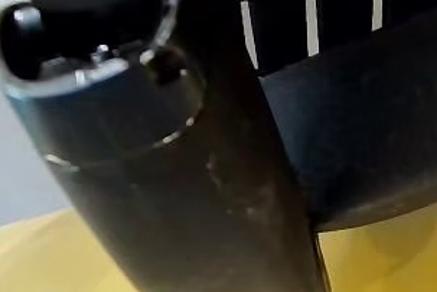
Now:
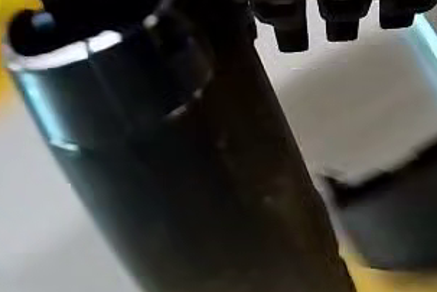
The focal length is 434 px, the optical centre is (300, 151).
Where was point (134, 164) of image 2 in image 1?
on the gripper
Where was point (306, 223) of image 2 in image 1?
on the gripper
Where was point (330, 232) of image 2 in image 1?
on the gripper
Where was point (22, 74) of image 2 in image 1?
on the gripper
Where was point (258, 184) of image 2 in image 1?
on the gripper
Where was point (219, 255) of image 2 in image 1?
on the gripper
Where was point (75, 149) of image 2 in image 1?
on the gripper
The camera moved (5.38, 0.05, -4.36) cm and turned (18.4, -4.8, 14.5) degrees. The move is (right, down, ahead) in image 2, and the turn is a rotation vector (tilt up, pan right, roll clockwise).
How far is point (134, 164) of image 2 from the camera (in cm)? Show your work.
In image 1: it moves with the camera, so can't triangulate
Depth ~ 5.4 cm
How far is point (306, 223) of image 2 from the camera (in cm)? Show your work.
In image 1: it moves with the camera, so can't triangulate
Depth ~ 7.0 cm
